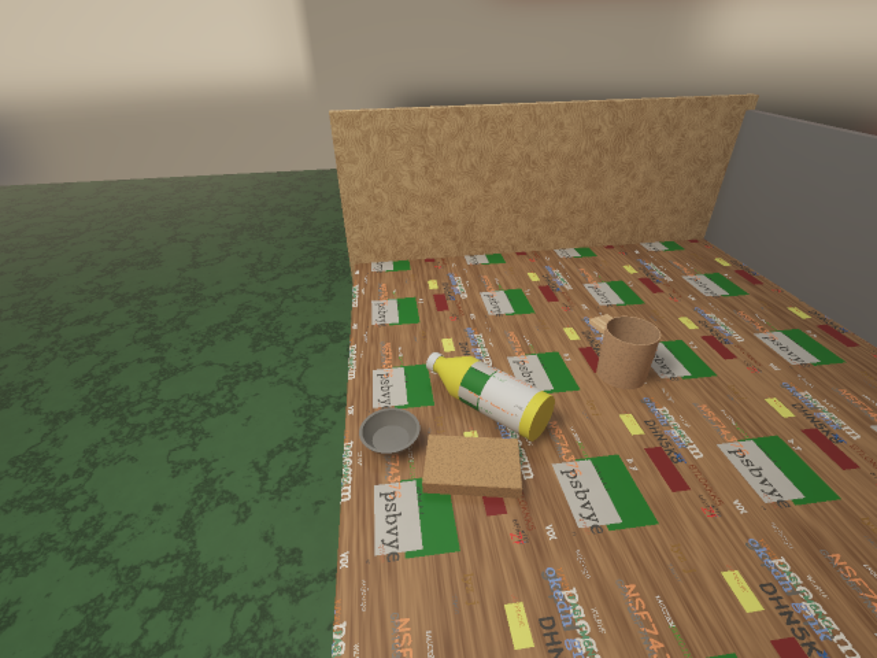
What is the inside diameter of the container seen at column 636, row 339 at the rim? 0.07 meters.
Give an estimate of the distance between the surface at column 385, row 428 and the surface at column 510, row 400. 0.18 meters.
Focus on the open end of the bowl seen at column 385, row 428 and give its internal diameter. 0.07 meters.
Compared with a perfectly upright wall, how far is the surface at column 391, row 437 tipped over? 90°.
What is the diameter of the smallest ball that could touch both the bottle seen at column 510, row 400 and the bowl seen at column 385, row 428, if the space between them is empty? 0.07 meters.
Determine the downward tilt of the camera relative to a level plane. 34°.
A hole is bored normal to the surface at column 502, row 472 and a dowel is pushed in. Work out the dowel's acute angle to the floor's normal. 0°.
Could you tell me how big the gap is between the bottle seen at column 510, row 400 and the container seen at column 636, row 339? 0.13 meters.
